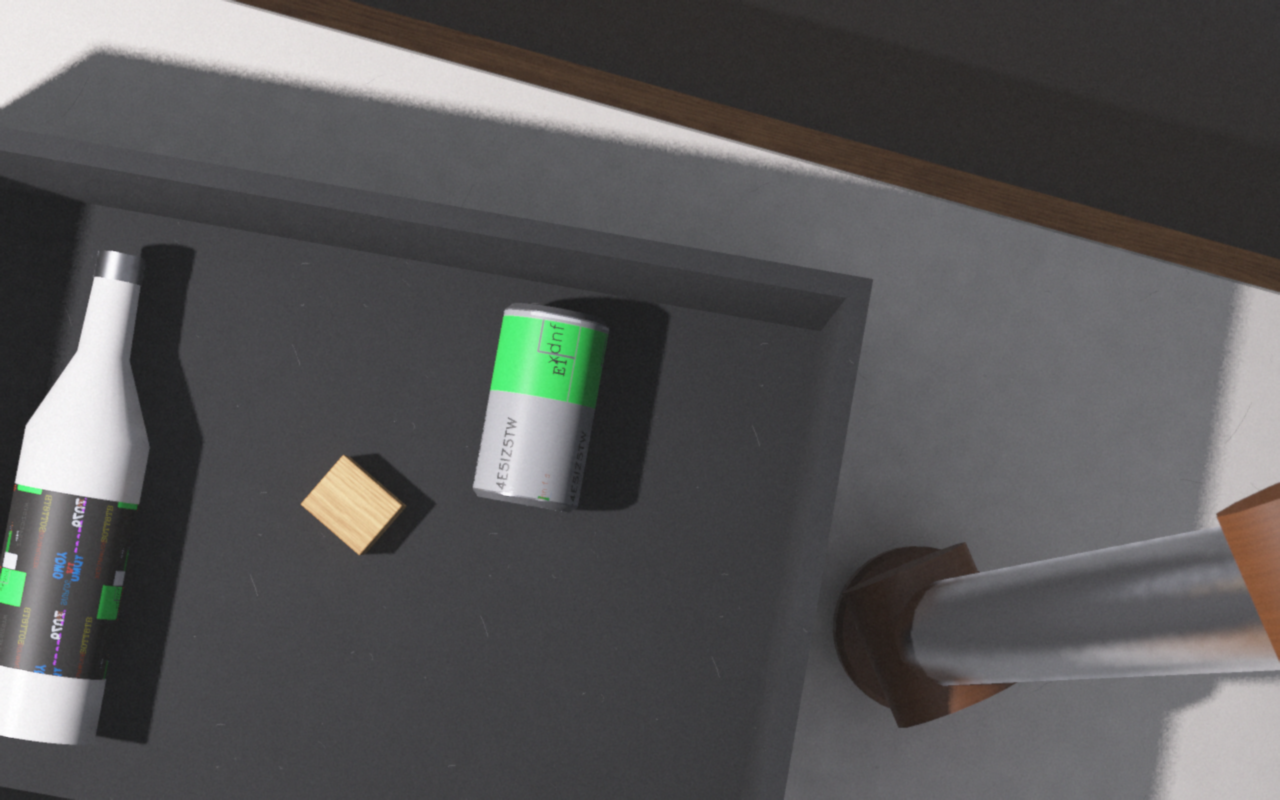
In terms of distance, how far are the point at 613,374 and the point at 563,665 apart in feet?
0.615

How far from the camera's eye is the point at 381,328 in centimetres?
154.9

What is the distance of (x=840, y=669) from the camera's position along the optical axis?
1537 millimetres

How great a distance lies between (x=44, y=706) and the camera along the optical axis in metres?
1.464

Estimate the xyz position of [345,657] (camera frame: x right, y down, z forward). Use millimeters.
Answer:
(-187, 163, 1538)

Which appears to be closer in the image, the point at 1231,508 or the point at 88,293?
the point at 1231,508

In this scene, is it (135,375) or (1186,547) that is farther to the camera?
(135,375)

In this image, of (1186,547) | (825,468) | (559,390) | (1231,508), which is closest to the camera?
(1231,508)

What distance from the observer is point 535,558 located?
1.540 meters

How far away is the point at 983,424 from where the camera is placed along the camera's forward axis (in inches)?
60.84

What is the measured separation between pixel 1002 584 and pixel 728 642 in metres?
0.336

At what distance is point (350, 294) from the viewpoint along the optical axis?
1.551 m

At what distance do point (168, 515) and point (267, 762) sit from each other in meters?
0.169

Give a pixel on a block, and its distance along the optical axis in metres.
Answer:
[353,505], 1.515 metres

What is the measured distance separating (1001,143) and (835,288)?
87.2 centimetres

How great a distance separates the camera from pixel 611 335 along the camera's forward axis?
1.548 m

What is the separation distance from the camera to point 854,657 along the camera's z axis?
4.931 feet

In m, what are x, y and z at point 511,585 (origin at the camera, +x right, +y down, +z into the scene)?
(-0.082, 0.118, 1.539)
